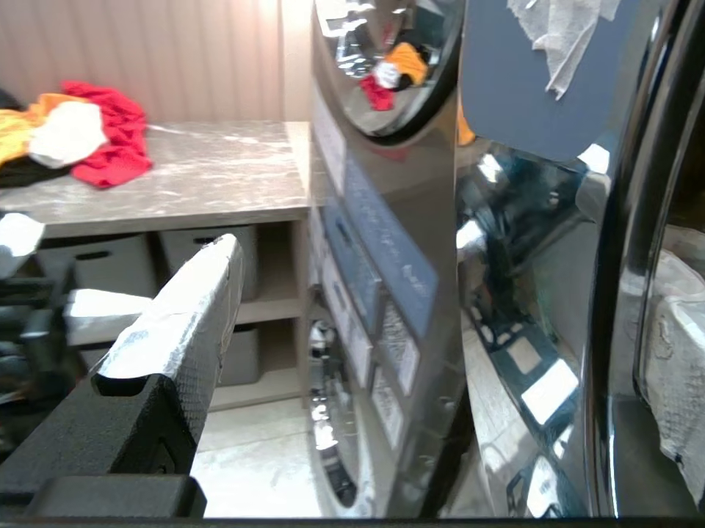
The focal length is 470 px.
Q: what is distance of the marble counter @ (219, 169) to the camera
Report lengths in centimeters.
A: Roughly 132.0 centimeters.
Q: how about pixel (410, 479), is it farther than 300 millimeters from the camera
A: Yes
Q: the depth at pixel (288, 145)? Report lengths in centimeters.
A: Maybe 145.7 centimeters.
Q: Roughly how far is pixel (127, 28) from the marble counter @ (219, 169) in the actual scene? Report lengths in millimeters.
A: roughly 456 millimeters
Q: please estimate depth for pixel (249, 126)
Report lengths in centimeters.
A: Approximately 153.9 centimeters.
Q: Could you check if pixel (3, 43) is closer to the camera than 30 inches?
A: No
